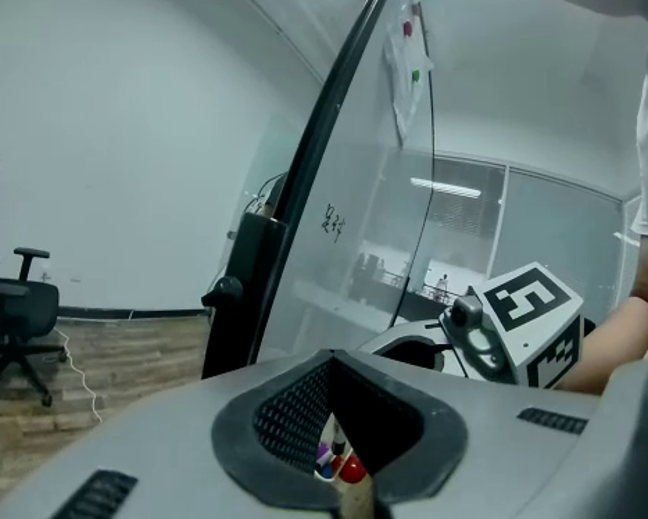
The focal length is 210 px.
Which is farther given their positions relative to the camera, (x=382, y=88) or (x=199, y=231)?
(x=199, y=231)

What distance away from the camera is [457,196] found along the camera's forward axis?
1669mm

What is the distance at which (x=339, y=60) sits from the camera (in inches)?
5.75

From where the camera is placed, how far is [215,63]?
137.1cm

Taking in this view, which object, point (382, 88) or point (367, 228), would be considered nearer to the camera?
point (382, 88)

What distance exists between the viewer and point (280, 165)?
2.390 meters

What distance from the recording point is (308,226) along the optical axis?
0.597 feet

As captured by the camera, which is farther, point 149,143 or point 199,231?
point 199,231

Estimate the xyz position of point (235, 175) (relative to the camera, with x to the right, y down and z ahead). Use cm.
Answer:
(-92.6, -86.4, 197.8)

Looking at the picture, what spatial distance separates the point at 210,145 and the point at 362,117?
2.061 m

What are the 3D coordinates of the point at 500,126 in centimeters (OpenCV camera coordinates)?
(171.0, -126.1, 142.9)

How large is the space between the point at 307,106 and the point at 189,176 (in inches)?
71.09

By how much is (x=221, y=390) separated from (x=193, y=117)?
2.218 meters

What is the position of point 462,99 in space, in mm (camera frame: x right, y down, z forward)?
(1476, -1685, 1610)

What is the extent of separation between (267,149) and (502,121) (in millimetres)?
2525

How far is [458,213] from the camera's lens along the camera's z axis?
165.6 centimetres

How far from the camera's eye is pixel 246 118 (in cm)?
184.5

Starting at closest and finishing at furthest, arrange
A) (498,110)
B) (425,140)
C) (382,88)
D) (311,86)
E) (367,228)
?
1. (382,88)
2. (367,228)
3. (425,140)
4. (498,110)
5. (311,86)

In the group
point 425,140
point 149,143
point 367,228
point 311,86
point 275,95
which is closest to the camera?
point 367,228

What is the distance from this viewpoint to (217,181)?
1853 mm

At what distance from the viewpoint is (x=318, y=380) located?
91 mm

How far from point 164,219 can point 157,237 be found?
0.173m

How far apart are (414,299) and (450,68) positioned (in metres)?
2.611
